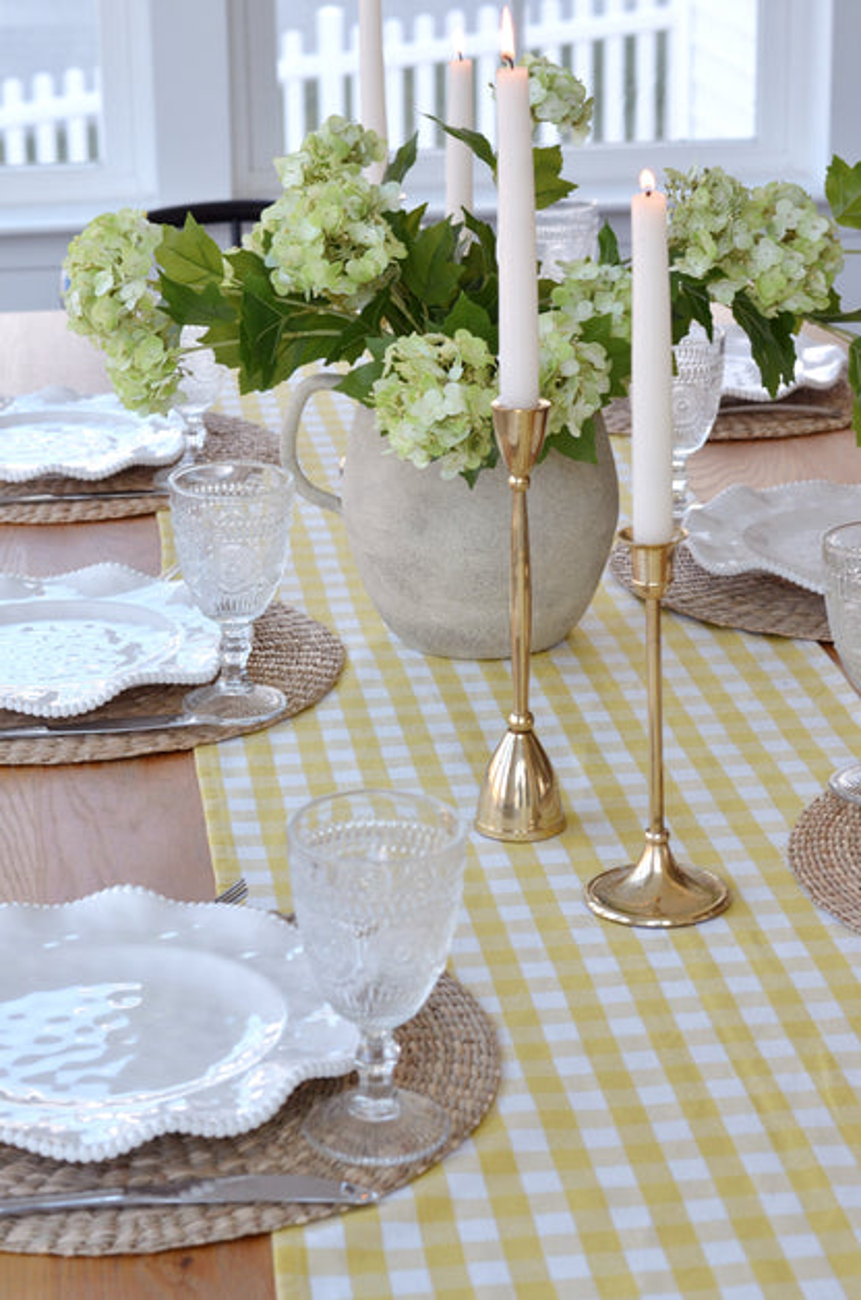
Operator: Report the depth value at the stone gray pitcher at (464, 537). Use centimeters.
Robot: About 193.6 cm.
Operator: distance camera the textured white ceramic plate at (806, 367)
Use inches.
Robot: About 102.4 in.
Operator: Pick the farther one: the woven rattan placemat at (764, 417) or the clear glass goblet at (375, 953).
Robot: The woven rattan placemat.
